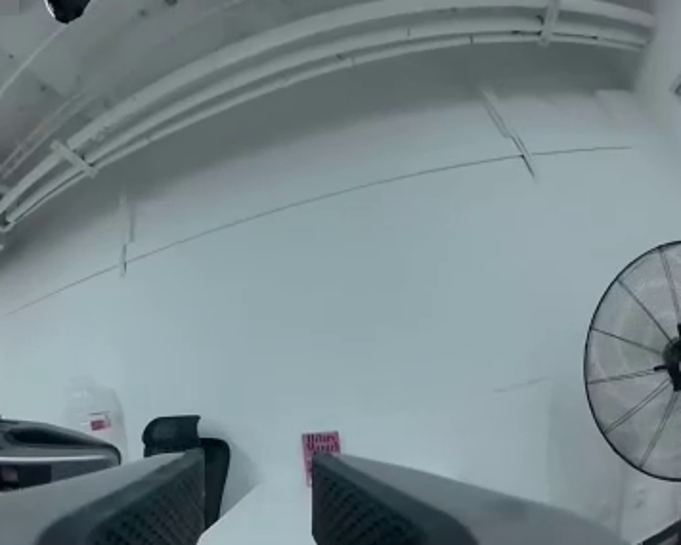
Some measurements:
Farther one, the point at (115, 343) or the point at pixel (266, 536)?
the point at (115, 343)
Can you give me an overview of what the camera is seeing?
The view takes in a large pale wall with thin seams, and white pipes running along the top near the ceiling. A round fan with a wire guard is at the right edge, and a black chair back and a small pink item with dark markings are near the bottom. Two grey gripper fingers with dark textured pads reach in from the bottom of the frame.
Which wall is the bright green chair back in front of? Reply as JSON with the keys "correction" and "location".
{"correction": "the chair back is black, not bright green", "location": "in front of the pale wall, near the bottom left"}
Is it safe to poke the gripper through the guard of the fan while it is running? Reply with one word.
No
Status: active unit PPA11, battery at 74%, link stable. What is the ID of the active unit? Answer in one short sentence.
The active unit is PPA11.
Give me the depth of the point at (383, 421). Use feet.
3.8 feet
